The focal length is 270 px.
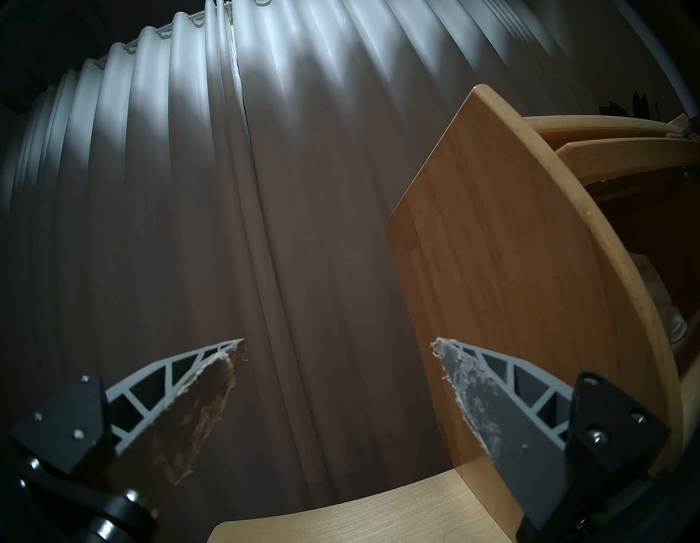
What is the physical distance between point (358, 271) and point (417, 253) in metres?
0.662

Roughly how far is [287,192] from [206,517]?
1.249 m

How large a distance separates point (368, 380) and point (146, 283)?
2.909 feet

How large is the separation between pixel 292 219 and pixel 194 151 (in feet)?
1.685

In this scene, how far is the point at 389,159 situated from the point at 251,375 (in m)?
0.972

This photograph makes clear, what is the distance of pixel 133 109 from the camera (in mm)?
1047

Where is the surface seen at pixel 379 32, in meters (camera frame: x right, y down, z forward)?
(0.175, -1.215, 1.187)

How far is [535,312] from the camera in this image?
0.467 feet

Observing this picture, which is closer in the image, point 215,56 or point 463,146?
point 463,146

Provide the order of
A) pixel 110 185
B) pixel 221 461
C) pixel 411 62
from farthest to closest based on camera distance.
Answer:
pixel 411 62
pixel 110 185
pixel 221 461

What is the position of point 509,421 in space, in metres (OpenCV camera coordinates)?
(0.045, 0.041, 0.065)

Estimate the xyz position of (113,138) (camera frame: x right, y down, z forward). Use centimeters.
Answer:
(-108.6, -61.4, 102.6)

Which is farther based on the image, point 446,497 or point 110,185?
point 110,185

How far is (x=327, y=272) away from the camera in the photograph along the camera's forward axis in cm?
96.9

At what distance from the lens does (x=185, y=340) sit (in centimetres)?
88.8

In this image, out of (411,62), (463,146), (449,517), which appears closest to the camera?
(463,146)

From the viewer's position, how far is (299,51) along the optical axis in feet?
3.743

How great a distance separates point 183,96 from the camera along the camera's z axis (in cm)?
106.8

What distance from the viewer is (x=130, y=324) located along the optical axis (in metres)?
0.889

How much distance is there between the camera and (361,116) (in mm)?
1102

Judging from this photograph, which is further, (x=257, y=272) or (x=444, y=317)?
(x=257, y=272)

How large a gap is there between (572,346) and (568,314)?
18 millimetres

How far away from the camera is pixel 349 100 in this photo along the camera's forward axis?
1116 mm
